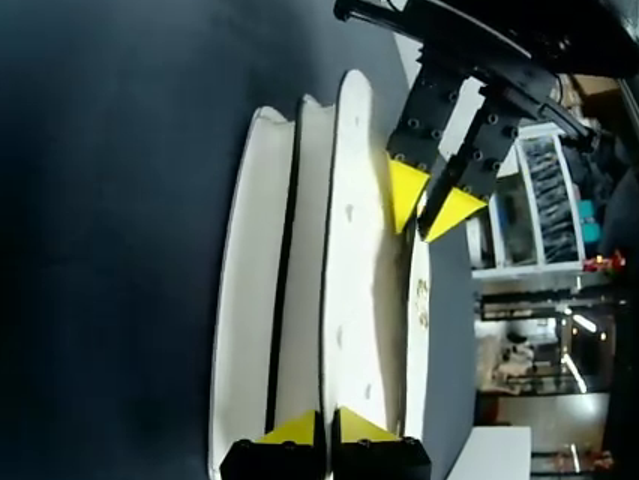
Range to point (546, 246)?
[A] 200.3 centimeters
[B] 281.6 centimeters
A
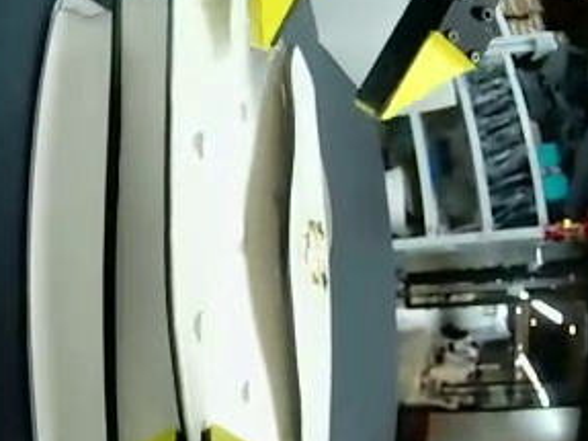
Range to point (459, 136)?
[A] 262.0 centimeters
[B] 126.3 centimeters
A
